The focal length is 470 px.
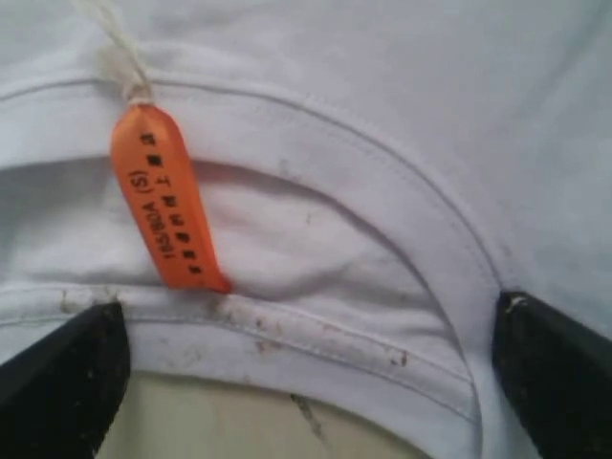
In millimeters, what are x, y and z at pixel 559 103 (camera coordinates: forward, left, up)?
(106, -57, 23)

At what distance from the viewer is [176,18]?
0.340 ft

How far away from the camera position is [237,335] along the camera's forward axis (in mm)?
117

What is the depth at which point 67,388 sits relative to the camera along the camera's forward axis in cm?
9.3

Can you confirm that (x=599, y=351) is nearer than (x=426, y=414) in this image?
Yes

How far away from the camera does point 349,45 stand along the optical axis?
104mm

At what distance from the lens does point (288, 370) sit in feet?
0.387

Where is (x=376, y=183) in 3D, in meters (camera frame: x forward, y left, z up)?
(0.108, -0.016, 0.006)

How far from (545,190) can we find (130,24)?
10.1 centimetres

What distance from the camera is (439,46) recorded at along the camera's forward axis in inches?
4.05

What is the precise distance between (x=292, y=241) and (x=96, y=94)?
55 millimetres

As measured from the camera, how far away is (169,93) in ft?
0.344

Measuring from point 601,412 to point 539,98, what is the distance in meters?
0.064

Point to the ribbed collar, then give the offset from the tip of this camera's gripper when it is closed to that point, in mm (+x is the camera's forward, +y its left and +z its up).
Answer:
(383,182), offset (-12, -17, 38)

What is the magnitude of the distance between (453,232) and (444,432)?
0.167 feet

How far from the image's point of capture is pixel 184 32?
10.5 centimetres
